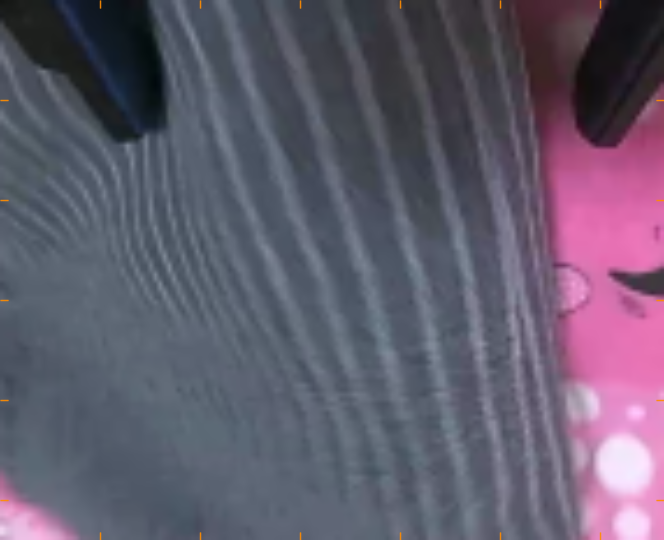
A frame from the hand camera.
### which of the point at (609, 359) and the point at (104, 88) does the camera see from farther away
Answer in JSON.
{"answer": "point at (609, 359)"}

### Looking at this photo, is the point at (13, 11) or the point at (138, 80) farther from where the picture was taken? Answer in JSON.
{"answer": "point at (138, 80)"}

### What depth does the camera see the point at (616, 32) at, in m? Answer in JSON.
{"answer_m": 0.084}

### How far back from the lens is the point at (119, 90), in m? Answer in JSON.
{"answer_m": 0.093}

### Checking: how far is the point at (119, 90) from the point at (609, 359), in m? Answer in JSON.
{"answer_m": 0.126}

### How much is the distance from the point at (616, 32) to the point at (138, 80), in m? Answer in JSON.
{"answer_m": 0.075}

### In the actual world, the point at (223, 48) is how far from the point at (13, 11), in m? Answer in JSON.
{"answer_m": 0.032}

